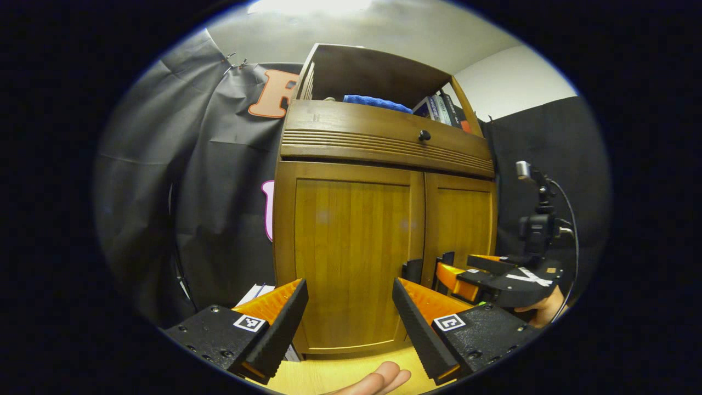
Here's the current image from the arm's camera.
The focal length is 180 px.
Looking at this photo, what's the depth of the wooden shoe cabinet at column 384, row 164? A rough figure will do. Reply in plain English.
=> That's 31cm.
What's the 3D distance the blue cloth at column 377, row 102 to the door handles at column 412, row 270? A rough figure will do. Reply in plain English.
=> I get 40cm.
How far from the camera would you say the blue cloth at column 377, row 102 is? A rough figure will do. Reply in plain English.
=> It's about 34cm away.
